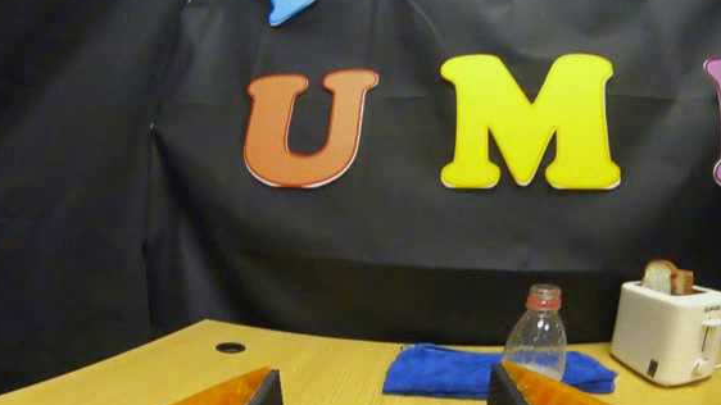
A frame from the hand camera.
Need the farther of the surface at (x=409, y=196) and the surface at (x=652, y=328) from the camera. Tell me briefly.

Probably the surface at (x=409, y=196).

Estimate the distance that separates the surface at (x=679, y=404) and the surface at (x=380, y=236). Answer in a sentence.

That's roughly 24.0 inches.

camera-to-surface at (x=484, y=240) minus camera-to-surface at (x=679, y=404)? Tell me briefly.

Roughly 13.8 inches farther from the camera.

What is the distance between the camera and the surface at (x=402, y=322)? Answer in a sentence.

The depth is 29.3 inches.

